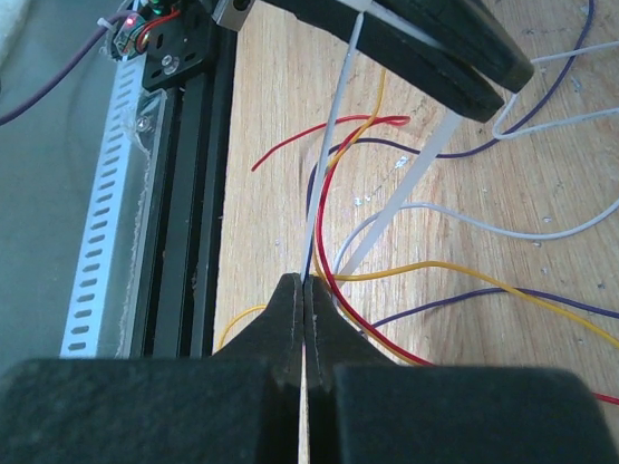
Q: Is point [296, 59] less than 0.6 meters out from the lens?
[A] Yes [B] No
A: [A] Yes
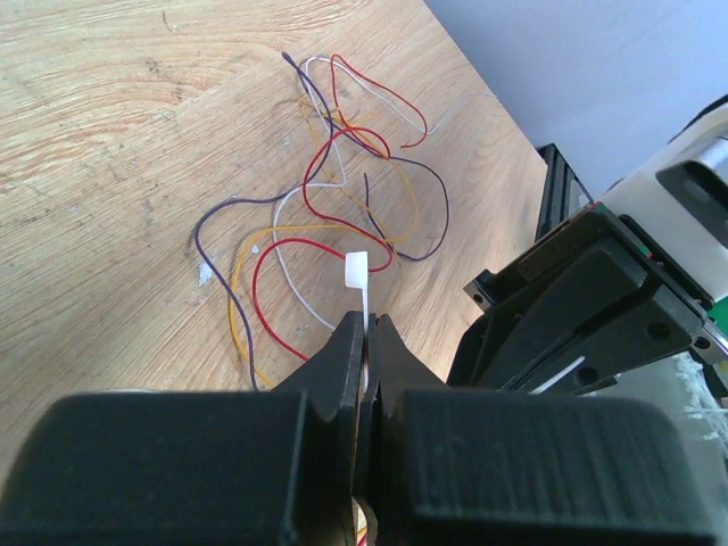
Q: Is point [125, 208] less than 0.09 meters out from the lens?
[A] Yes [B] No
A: [B] No
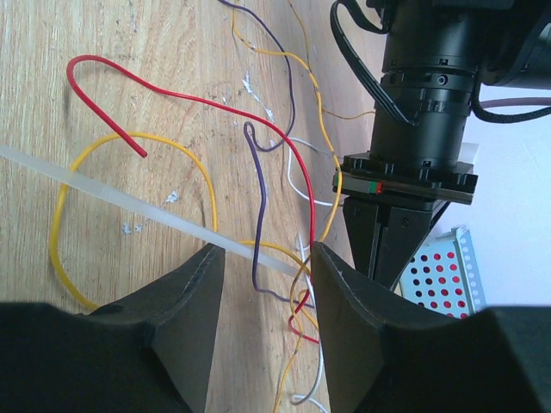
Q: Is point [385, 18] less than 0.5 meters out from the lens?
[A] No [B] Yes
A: [B] Yes
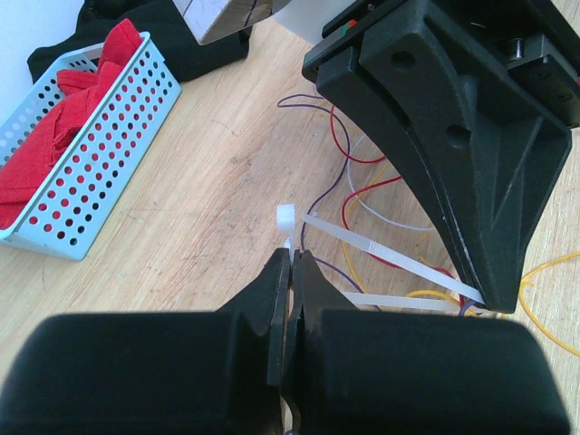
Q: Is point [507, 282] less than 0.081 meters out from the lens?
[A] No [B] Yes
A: [A] No
